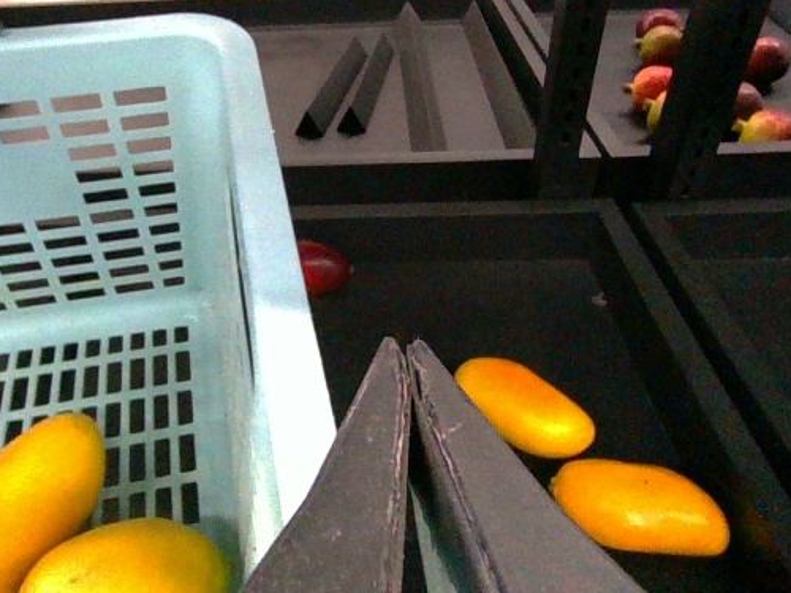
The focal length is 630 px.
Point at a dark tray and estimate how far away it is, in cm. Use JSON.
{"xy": [549, 285], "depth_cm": 72.9}
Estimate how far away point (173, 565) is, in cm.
27.7
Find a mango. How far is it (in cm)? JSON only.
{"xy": [152, 554], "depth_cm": 27.7}
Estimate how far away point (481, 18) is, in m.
1.33
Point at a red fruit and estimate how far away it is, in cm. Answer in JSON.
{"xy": [325, 268], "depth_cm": 71.1}
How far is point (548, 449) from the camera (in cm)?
52.3
